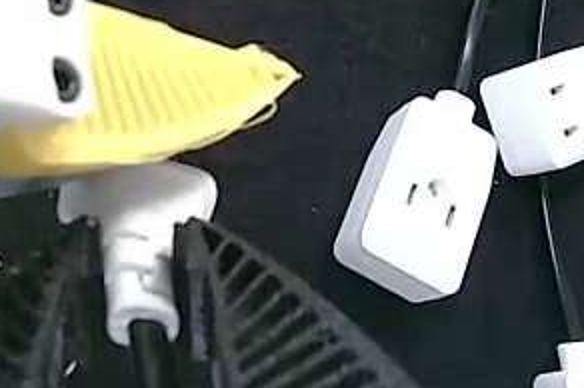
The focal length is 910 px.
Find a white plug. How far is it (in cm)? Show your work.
Position in the image: (409, 229)
Edges: (388, 288), (462, 96)
Apparent size = sqrt((462 - 388)**2 + (288 - 96)**2) = 206 px
True size ~ 5.6 cm
Distance from the camera = focal length * true size / apparent size = 910 * 5.6 / 206 = 24.7 cm
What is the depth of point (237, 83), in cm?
13.9
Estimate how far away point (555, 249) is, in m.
0.258
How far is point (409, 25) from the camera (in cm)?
26.3
